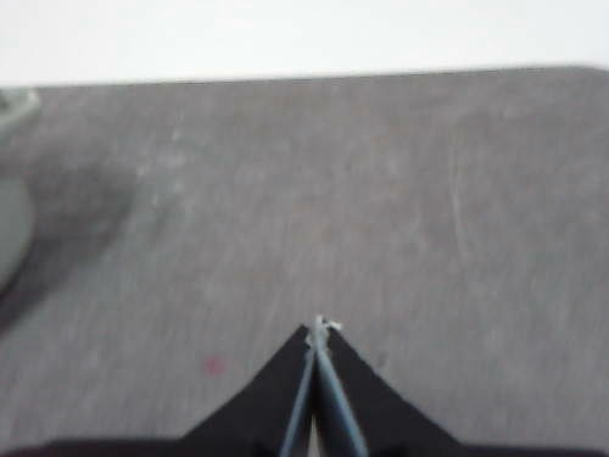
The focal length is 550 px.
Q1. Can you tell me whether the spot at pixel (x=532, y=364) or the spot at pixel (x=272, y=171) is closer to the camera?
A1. spot at pixel (x=532, y=364)

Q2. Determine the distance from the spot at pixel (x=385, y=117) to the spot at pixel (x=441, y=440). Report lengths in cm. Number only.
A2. 53.4

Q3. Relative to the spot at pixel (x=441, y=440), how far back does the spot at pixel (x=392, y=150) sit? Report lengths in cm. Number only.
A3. 43.6

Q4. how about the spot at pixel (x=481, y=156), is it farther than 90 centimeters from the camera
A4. no

